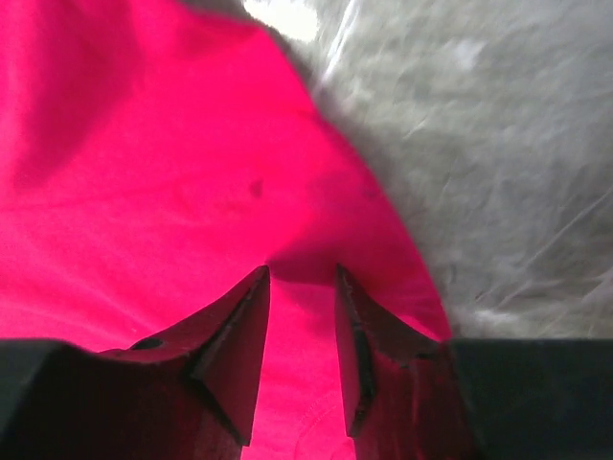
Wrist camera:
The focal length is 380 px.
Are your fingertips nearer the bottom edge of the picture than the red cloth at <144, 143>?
Yes.

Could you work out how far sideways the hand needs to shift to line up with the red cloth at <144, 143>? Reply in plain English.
In the left-right direction, the red cloth at <144, 143> is displaced from the claw by 6.0cm to the left.

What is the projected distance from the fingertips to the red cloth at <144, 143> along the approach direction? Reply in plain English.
Projected onto the approach axis, the distance from the fingertips to the red cloth at <144, 143> comes to 3.5cm.

